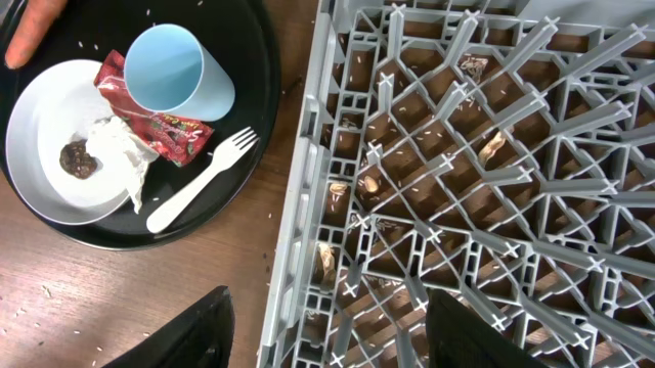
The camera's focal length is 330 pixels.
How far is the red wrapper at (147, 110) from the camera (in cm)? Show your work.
Real span: about 12.6 cm
Opposite edges: (99, 72), (198, 151)
Span in pixels = sqrt((198 - 99)^2 + (151 - 72)^2) = 127 px
Distance = focal length * real span / span in pixels = 330 * 12.6 / 127 = 32.7 cm
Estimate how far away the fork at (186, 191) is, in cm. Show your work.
Real span: about 16.1 cm
Opposite edges: (147, 228), (252, 130)
Span in pixels = sqrt((252 - 147)^2 + (228 - 130)^2) = 144 px
Distance = focal length * real span / span in pixels = 330 * 16.1 / 144 = 36.9 cm
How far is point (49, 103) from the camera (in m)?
0.393
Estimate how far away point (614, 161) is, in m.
0.293
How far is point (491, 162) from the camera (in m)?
0.315
